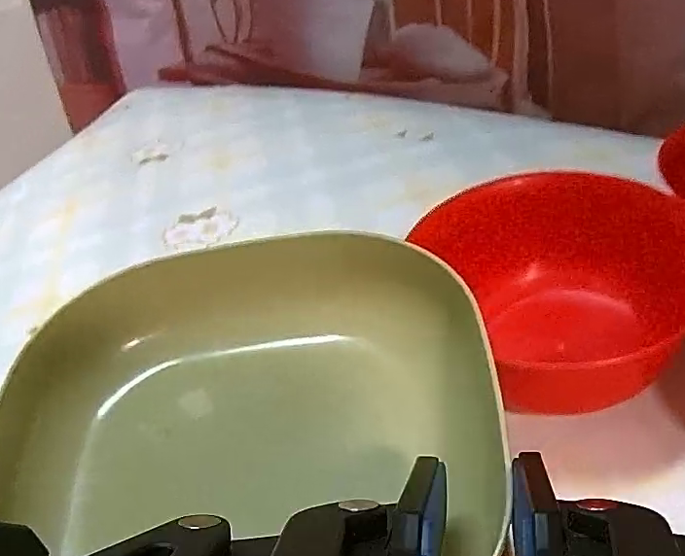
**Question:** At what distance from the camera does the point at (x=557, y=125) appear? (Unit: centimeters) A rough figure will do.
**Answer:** I'd estimate 46 centimeters.

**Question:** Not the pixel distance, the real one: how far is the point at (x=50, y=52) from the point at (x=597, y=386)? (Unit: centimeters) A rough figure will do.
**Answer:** Approximately 95 centimeters.

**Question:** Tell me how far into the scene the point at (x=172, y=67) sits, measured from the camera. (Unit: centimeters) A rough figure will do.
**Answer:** I'd estimate 81 centimeters.

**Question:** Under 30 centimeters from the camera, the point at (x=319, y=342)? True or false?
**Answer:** True.

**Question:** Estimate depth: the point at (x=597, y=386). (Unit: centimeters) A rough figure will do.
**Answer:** The camera is 22 centimeters from the point at (x=597, y=386).

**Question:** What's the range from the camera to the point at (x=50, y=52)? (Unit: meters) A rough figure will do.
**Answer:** I'd estimate 0.95 meters.

